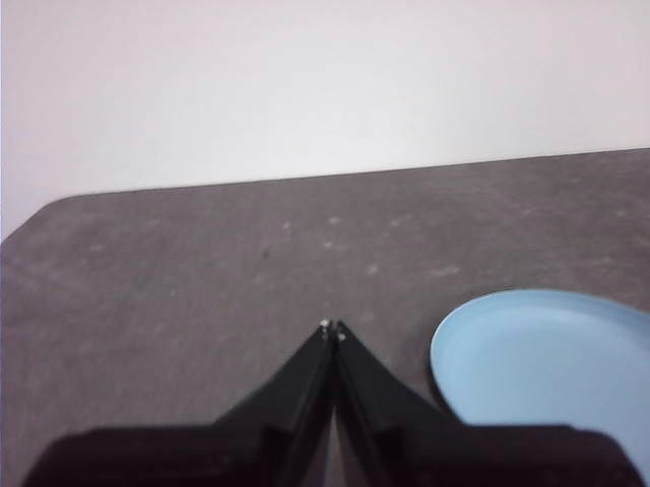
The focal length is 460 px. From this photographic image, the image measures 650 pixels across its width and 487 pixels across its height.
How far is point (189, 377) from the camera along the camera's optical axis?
14.31 inches

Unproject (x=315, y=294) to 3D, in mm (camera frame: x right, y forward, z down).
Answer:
(-18, 465, 51)

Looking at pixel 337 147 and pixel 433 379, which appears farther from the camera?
pixel 337 147

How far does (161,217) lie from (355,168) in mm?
334

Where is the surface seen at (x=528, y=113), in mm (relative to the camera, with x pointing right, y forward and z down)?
(342, 810, -230)

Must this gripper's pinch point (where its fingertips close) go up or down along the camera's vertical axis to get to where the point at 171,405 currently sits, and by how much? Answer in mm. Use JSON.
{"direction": "down", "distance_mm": 91}

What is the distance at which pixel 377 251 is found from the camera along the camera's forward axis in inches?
21.49

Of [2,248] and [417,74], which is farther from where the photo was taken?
[417,74]

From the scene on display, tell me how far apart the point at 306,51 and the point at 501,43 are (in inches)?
12.44

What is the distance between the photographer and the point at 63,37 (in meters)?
0.65

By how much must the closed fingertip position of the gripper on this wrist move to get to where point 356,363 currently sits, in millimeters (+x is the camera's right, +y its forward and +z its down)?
(5, -30, 0)

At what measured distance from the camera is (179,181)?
0.77 metres

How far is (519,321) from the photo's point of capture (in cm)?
40.0

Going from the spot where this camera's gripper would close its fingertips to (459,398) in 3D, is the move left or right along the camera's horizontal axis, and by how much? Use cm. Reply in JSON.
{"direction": "right", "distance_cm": 8.9}

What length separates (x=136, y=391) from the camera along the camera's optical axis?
0.35 meters

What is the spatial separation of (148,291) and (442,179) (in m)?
0.49

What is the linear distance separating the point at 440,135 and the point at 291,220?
0.34 meters

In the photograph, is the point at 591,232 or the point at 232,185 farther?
the point at 232,185

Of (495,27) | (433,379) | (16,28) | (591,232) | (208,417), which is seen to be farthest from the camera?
(495,27)

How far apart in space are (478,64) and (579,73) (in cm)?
18.5

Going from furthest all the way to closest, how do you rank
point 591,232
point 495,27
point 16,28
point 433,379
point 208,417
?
point 495,27, point 16,28, point 591,232, point 433,379, point 208,417

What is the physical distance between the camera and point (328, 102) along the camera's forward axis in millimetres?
749

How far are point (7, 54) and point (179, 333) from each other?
20.96 inches

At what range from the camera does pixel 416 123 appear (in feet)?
2.58

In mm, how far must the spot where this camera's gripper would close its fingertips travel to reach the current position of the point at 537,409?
249

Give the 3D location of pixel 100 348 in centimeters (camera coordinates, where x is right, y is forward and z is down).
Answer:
(-20.0, 39.9, 9.0)

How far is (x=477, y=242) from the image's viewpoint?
0.56 m
